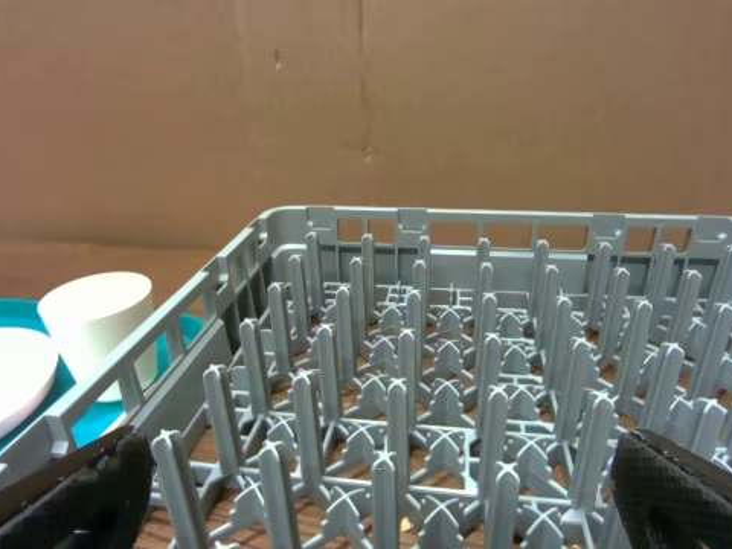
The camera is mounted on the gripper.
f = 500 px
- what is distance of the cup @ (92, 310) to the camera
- About 36.1 cm.
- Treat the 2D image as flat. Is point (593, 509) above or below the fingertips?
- Point (593, 509) appears below the fingertips in the 2D image.
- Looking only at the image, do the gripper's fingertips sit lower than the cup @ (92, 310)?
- Yes.
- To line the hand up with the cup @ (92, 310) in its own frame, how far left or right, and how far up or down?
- The gripper should go 21.4 cm left and 10.4 cm down.
